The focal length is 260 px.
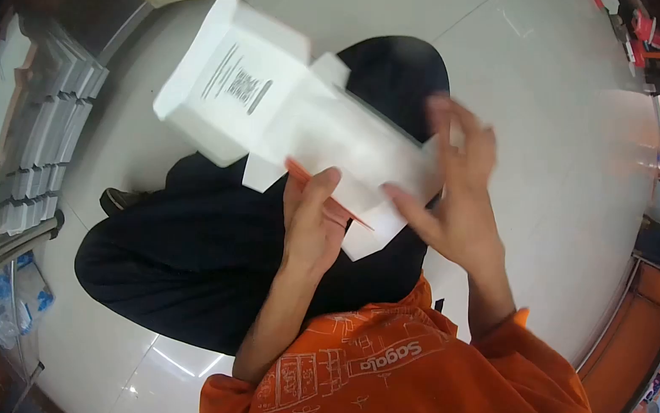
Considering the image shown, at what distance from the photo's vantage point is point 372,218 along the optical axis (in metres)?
0.282

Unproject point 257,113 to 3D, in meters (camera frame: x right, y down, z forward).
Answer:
(-0.077, -0.099, 0.255)

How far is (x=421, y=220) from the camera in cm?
21.6

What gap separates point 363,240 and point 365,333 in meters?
0.126

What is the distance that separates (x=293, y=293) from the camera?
0.259 m

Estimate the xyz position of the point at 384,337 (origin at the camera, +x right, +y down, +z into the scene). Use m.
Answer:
(0.066, 0.160, 0.283)

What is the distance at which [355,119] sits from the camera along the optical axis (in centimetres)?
25.1

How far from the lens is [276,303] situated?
26.0cm

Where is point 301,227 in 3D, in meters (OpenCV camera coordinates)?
(-0.025, 0.018, 0.228)

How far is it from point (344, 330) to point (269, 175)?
0.217m

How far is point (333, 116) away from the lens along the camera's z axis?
0.251 meters

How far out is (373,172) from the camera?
0.269 metres

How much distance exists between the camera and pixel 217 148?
0.839 ft

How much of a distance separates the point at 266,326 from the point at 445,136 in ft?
0.874

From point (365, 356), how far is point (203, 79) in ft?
1.239

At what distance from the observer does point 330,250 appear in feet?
0.900

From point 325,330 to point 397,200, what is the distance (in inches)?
7.76
